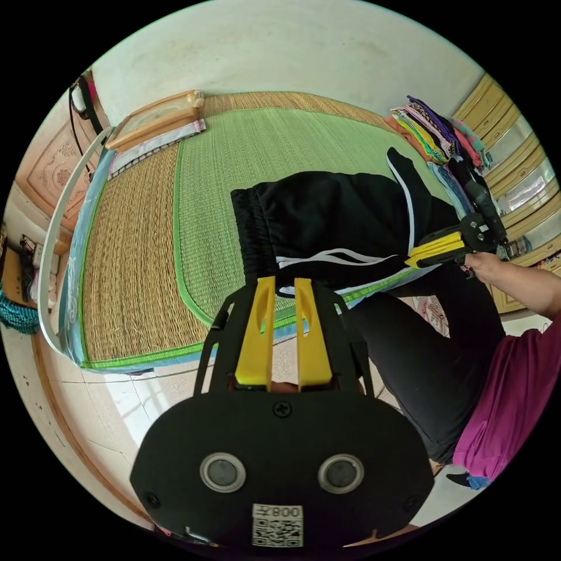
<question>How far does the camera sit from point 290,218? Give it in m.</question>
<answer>Maybe 0.314 m.</answer>
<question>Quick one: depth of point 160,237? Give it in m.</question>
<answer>Point 160,237 sits about 0.311 m away.</answer>
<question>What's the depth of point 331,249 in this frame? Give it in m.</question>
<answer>0.334 m from the camera.</answer>
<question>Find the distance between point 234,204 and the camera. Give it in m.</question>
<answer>Depth: 0.297 m.</answer>
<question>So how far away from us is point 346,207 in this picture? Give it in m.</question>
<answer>Point 346,207 sits about 0.366 m away.</answer>
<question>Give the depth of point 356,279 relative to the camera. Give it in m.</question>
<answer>Approximately 0.327 m.</answer>
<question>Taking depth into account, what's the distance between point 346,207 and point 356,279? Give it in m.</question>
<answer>Around 0.186 m.</answer>
